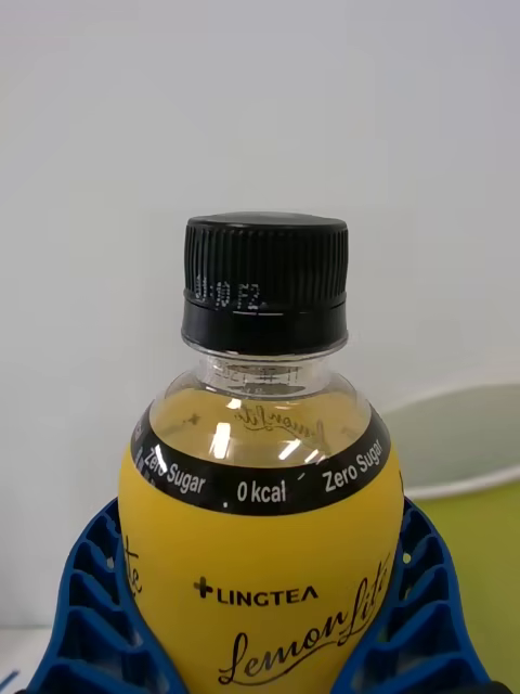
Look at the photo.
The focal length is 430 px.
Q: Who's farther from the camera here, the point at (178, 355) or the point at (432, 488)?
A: point at (178, 355)
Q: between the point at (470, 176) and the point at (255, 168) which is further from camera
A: point at (255, 168)
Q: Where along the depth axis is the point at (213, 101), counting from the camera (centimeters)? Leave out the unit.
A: 42.7
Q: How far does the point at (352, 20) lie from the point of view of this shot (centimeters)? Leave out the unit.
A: 37.3
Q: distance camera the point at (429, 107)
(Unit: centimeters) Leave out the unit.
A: 36.3
